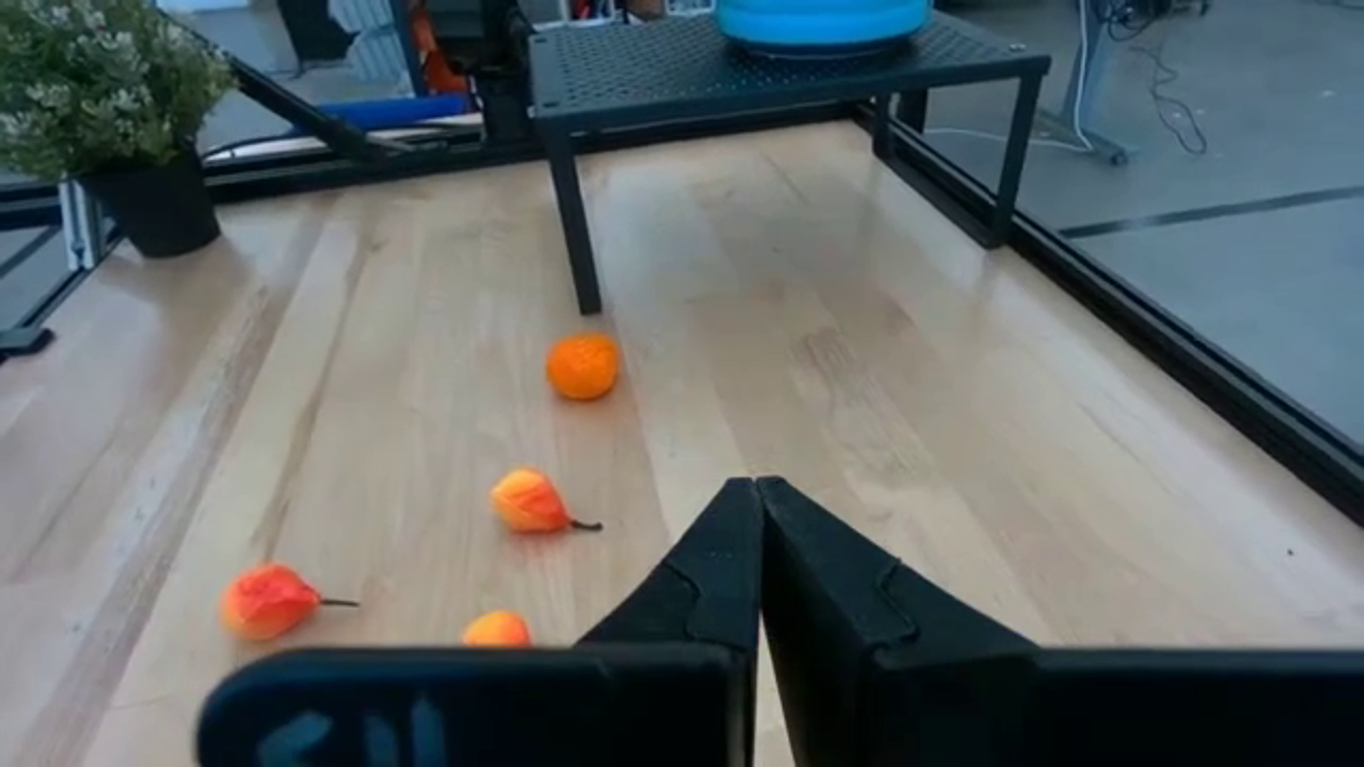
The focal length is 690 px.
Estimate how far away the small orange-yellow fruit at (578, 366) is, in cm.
39.4
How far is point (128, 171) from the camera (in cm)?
52.5
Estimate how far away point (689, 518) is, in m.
0.332
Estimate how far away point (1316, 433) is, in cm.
32.7
